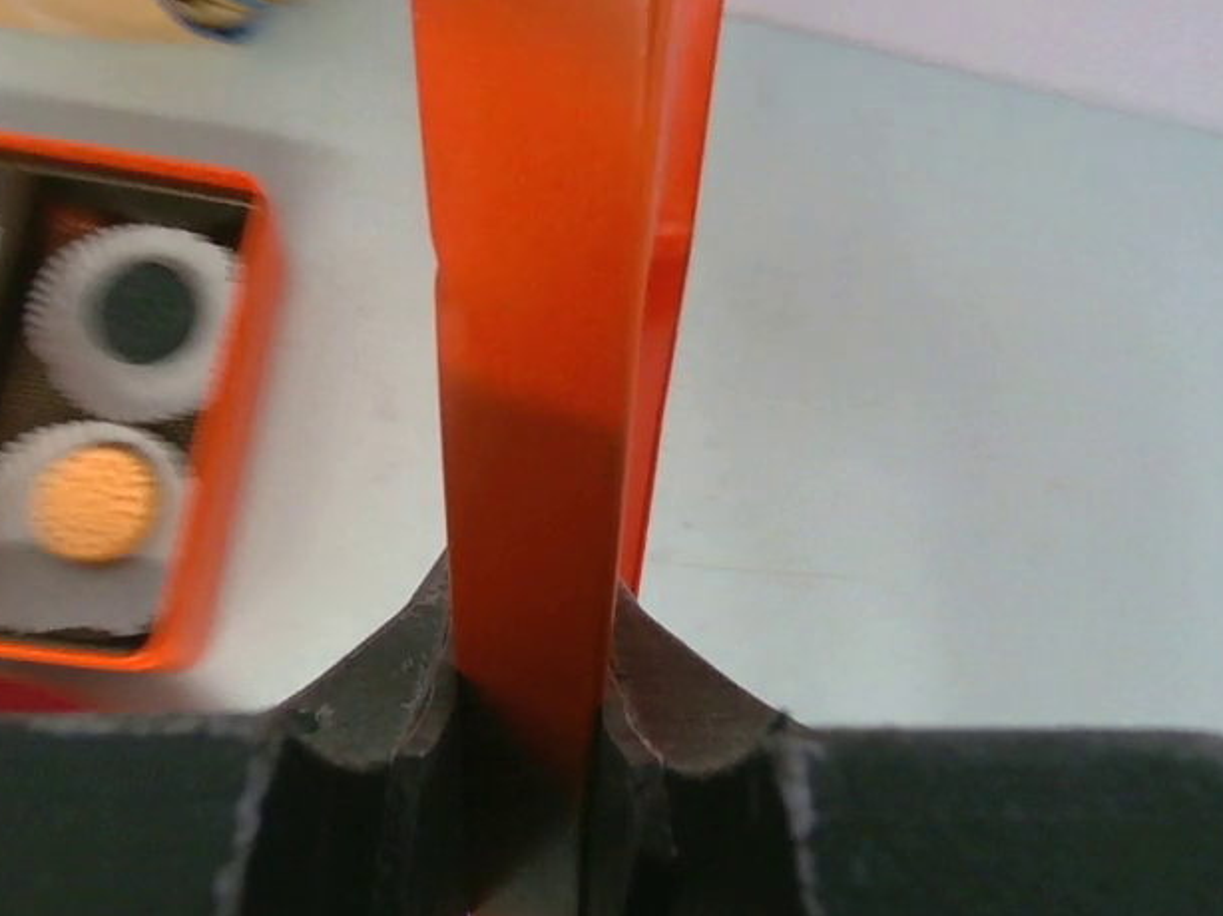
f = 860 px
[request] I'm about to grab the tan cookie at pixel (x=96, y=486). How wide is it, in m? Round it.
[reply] 0.05 metres
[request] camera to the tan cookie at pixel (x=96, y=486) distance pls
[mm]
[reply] 346 millimetres
